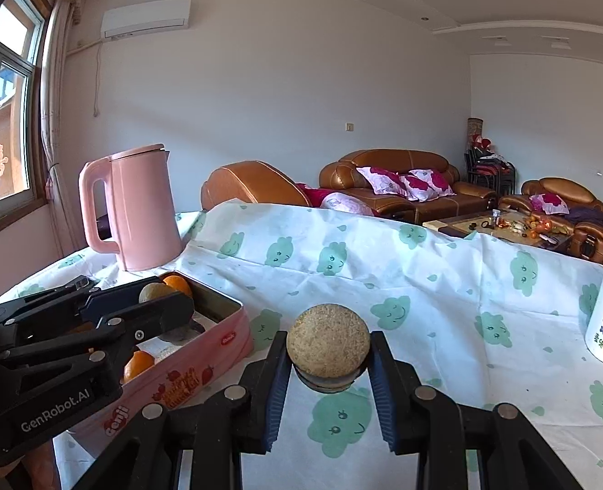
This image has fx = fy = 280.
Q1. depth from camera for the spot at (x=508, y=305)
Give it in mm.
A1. 283

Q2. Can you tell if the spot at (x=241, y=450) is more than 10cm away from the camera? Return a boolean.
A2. False

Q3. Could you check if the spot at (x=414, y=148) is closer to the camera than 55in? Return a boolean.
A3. False

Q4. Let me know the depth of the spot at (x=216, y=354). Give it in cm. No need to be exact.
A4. 22

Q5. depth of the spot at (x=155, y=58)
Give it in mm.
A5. 1759

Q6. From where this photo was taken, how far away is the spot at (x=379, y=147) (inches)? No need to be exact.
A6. 120

